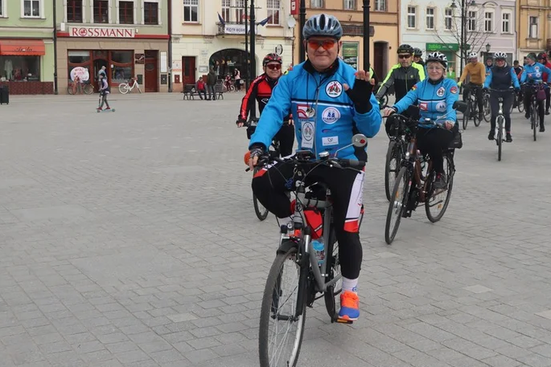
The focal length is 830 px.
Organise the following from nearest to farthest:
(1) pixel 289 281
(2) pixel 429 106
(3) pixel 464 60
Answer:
(1) pixel 289 281 < (2) pixel 429 106 < (3) pixel 464 60

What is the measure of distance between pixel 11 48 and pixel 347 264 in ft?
154

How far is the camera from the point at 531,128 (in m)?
20.4

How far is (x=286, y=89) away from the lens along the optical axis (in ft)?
15.4

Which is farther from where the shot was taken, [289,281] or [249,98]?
[249,98]

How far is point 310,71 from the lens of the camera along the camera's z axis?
465 cm

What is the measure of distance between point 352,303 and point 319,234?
1.74 ft

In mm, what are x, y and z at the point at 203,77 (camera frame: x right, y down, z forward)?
(-3637, -5394, 41944)

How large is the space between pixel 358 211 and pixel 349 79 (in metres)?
0.74

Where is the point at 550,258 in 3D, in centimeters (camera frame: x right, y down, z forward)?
(228, 63, 692)

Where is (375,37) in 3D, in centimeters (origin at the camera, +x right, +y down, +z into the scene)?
(712, -1045, 5883)

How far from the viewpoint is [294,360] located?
4264 millimetres

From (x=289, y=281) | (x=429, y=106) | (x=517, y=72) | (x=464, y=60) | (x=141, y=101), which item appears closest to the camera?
(x=289, y=281)

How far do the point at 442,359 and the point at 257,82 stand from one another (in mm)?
5245

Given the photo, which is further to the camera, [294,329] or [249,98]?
[249,98]

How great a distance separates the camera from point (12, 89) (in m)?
49.0

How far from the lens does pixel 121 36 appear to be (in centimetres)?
5154

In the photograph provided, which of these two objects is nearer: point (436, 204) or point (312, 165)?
point (312, 165)

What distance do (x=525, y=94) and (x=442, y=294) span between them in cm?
1351

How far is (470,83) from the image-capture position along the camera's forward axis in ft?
66.2

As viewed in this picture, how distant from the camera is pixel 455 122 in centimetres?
830

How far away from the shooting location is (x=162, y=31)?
174 feet

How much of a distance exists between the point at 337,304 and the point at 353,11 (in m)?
54.9
